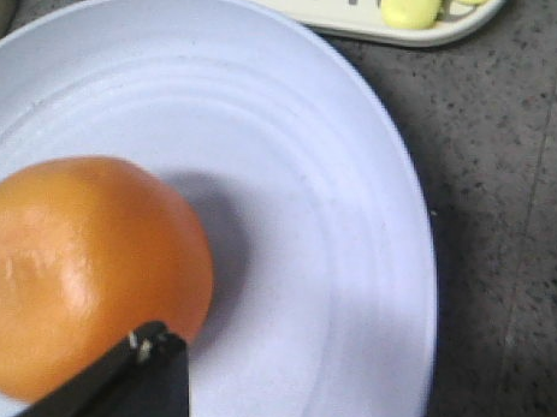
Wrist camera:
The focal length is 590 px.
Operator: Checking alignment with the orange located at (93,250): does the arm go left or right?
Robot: left
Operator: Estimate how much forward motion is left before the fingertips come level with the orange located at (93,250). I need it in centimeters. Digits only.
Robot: 4.5
